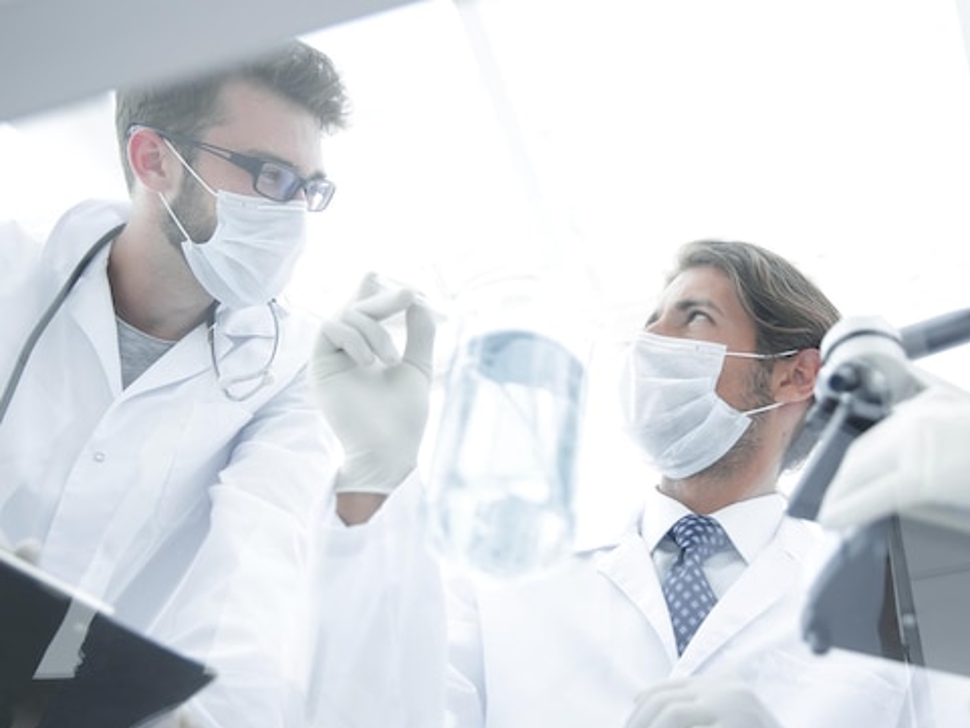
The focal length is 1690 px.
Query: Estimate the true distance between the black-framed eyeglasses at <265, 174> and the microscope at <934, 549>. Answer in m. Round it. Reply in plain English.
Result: Estimated: 0.6 metres.
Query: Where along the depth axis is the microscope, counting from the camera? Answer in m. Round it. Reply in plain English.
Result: About 1.1 metres from the camera.
